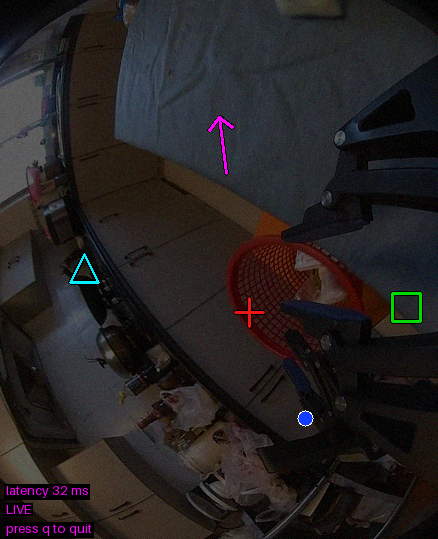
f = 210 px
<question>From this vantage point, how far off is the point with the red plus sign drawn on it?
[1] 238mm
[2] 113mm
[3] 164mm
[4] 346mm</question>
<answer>4</answer>
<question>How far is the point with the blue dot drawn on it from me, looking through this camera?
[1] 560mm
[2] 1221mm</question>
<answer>1</answer>
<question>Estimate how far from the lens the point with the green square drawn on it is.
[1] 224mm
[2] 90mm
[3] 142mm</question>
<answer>3</answer>
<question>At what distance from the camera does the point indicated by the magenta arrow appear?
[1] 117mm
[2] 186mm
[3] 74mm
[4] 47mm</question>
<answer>2</answer>
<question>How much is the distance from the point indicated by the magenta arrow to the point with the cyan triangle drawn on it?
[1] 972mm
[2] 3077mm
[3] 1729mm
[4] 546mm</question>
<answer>3</answer>
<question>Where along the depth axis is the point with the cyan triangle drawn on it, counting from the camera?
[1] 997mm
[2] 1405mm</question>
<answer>2</answer>
